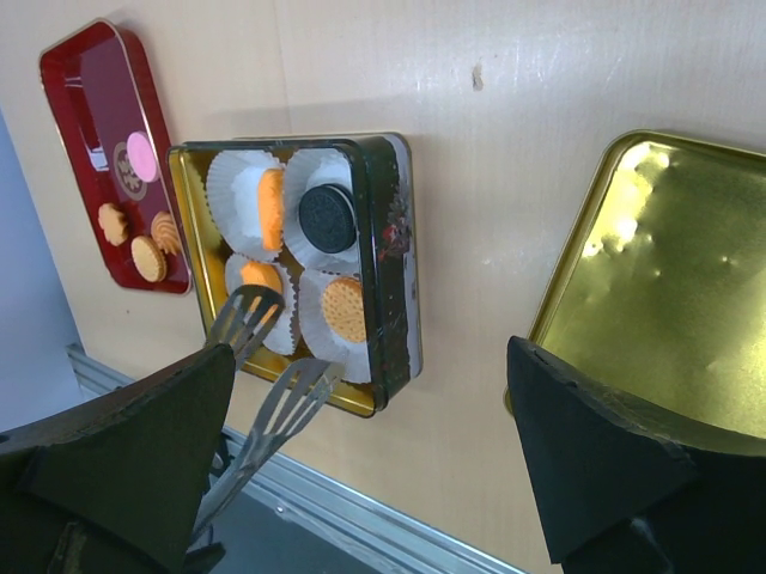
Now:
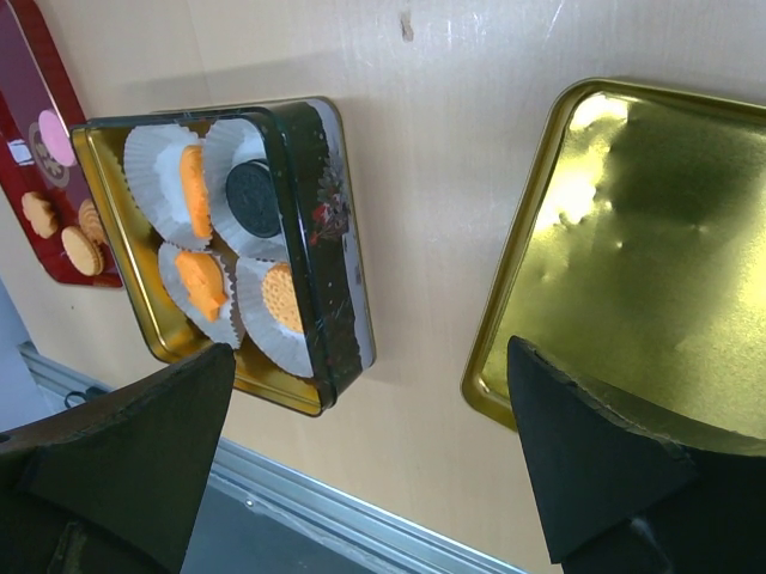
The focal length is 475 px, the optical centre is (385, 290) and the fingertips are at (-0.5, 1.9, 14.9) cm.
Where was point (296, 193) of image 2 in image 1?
[372, 214]
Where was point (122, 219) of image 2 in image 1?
[199, 231]
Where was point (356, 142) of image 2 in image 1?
[422, 174]
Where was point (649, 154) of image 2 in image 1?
[687, 196]
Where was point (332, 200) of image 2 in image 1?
[398, 222]
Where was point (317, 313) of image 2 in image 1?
[379, 322]
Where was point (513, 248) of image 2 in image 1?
[560, 273]
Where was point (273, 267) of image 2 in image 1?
[335, 280]
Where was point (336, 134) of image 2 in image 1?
[406, 166]
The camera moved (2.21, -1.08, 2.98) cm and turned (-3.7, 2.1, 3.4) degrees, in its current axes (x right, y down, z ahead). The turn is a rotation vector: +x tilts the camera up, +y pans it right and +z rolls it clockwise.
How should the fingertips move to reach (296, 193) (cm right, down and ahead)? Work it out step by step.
Same point in image 1: (372, 214)
Lens distortion: small
With the camera's turn undone = (372, 214) rotated by (3.7, -2.1, -3.4) degrees = (349, 183)
Disparity in x = 349 - 296 = 53 px
Pixels from centre = 349 - 385 = -36 px
Depth = (focal length · move right - pixels from centre · move ahead) / disparity = (475 · 2.21 - (-36) · 2.98) / 53 = (1049.75 - (-107.28)) / 53 = 1157.03 / 53 = 21.8 cm
Right of the camera = (x - centre x) · depth / focal length = (296 - 385) · 21.8 / 475 = -4.1 cm
Down from the camera = (y - centre y) · depth / focal length = (193 - 290) · 21.8 / 475 = -4.5 cm
From the fingertips = (right, down, depth) - fingertips = (-4.1, -4.5, 21.8) - (-0.5, 1.9, 14.9) = (-3.6, -6.4, 6.9) cm
Between the fingers? no
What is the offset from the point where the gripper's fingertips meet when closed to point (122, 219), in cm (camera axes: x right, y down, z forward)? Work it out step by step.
Same point in image 1: (199, 231)
Lens distortion: small
With the camera's turn undone = (199, 231) rotated by (3.7, -2.1, -3.4) degrees = (173, 210)
Disparity in x = 173 - 122 = 51 px
Pixels from centre = 173 - 385 = -212 px
Depth = (focal length · move right - pixels from centre · move ahead) / disparity = (475 · 2.21 - (-212) · 2.98) / 51 = (1049.75 - (-631.76)) / 51 = 1681.51 / 51 = 33.0 cm
Right of the camera ≈ -18.5 cm
Down from the camera ≈ -5.0 cm
From the fingertips = (right, down, depth) - fingertips = (-18.5, -5.0, 33.0) - (-0.5, 1.9, 14.9) = (-18.0, -6.9, 18.1) cm
Between the fingers? no
